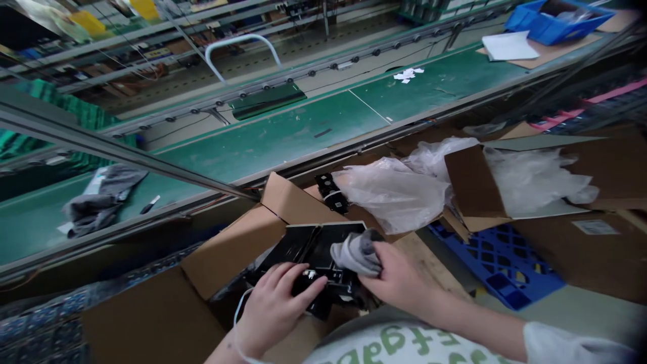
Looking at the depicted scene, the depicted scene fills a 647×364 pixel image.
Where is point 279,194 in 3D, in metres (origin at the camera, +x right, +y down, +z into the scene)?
(-0.220, 0.070, 0.699)

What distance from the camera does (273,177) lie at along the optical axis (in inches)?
27.22

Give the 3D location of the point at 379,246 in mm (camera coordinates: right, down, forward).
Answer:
(71, 122, 230)

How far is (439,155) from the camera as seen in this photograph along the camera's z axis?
2.873ft

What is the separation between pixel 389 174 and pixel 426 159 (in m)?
0.362

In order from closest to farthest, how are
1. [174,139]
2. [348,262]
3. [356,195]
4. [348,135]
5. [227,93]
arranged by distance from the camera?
[348,262]
[356,195]
[348,135]
[227,93]
[174,139]

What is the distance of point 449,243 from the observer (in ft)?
3.453

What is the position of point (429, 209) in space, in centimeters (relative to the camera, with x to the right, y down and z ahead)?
(39.5, 14.3, 63.6)

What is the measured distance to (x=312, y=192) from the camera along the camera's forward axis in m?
0.774

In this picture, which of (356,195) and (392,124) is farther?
(392,124)

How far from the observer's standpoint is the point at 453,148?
84.9 centimetres

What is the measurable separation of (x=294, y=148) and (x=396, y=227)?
61.8cm

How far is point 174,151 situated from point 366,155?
978 millimetres

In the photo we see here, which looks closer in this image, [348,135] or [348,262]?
[348,262]

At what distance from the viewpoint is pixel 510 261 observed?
3.405ft

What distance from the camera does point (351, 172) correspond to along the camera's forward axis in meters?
0.723

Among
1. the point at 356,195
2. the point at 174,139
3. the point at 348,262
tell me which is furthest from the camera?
the point at 174,139

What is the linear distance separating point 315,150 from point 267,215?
461 mm

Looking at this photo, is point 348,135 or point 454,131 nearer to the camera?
point 348,135

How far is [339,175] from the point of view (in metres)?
0.691

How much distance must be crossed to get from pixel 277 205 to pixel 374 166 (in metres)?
0.526

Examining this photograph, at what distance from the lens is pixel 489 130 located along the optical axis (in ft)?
3.585

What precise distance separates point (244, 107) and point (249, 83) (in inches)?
10.15
